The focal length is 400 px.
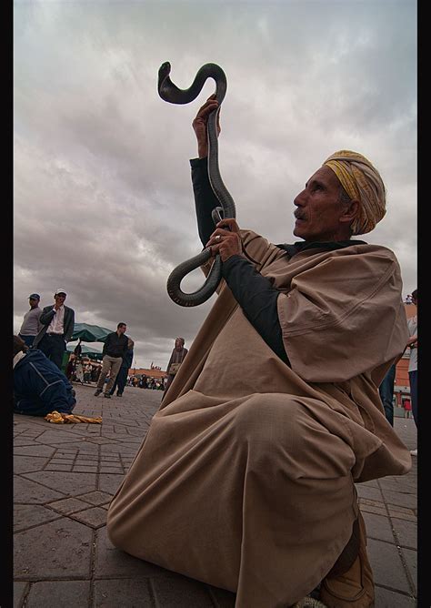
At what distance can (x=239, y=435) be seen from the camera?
109cm

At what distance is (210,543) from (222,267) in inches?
37.3

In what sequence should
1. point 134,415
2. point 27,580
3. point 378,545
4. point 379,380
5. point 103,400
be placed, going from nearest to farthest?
1. point 27,580
2. point 379,380
3. point 378,545
4. point 134,415
5. point 103,400

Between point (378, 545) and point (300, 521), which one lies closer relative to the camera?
point (300, 521)

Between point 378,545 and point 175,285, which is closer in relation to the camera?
point 175,285

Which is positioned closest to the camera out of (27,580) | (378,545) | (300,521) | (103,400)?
(300,521)

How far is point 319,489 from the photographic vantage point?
1087 mm

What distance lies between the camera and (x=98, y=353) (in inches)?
863

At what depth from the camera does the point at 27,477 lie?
2.39m

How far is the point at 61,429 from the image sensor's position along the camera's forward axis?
4.47 metres

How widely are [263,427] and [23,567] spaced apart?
1020 mm

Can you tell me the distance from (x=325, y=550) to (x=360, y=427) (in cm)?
37

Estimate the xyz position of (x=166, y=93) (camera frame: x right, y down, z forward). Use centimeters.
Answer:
(-23, -101, 193)

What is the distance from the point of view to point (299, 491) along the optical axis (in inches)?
41.2

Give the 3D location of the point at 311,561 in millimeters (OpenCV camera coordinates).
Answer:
(270, 724, 1130)

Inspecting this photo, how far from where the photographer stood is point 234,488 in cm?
110

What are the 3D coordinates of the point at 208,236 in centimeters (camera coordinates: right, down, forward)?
(-3, -33, 197)

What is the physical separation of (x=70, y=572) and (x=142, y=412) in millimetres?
6624

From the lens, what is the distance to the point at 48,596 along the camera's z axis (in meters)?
1.22

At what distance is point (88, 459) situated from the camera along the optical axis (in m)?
3.14

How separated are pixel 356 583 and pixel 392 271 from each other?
1099 millimetres

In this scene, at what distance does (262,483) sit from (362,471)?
20.9 inches

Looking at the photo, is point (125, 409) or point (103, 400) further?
point (103, 400)
